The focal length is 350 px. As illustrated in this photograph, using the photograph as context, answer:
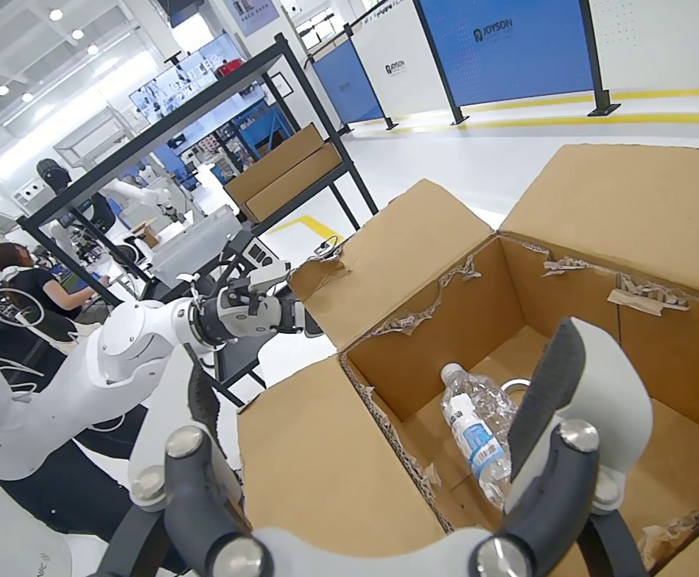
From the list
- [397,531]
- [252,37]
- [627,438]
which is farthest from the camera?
[252,37]

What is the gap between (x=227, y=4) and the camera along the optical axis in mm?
3417

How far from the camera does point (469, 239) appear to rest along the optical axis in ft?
1.328

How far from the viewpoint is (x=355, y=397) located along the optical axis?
0.314 meters

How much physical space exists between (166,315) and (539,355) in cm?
46.2

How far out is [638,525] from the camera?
25.8cm

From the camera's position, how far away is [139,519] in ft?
0.255

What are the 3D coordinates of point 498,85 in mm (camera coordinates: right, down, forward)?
(1026, -1413, 2436)

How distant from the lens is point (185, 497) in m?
0.070

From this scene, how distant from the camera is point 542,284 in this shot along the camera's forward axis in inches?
14.91

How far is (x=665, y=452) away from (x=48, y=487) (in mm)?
1087

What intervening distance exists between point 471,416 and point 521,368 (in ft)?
0.399

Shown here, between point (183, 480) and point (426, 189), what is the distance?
488mm

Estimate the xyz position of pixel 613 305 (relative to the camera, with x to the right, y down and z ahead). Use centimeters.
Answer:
(23.5, 1.7, 29.6)

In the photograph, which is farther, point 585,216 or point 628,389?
point 585,216

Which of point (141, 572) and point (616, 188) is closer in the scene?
point (141, 572)

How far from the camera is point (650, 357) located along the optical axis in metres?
0.287

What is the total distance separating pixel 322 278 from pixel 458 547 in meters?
0.409

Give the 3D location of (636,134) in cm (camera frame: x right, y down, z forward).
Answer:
(143.6, -78.0, 165.2)

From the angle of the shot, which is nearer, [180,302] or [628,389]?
[628,389]

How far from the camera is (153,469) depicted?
3.27 inches

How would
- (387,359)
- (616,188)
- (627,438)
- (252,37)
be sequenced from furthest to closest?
(252,37), (387,359), (616,188), (627,438)

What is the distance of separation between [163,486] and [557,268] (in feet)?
1.168
